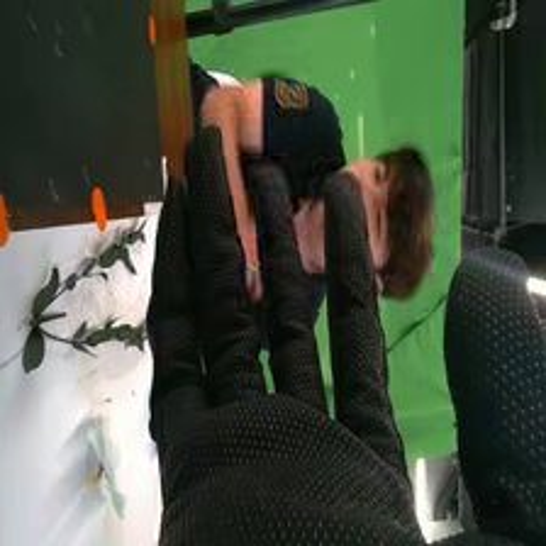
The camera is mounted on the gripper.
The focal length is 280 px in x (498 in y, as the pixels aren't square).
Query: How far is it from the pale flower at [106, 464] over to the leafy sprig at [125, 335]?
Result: 6.5 cm.
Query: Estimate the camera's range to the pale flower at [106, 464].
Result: 21.1 cm.
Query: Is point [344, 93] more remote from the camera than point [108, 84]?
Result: Yes.
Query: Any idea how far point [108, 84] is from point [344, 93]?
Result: 124.6 cm.
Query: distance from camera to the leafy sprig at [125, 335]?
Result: 25.1 cm.
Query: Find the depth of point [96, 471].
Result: 20.7 cm.
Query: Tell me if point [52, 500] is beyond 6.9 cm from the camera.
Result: Yes.
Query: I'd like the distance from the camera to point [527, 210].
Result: 217.1 cm.
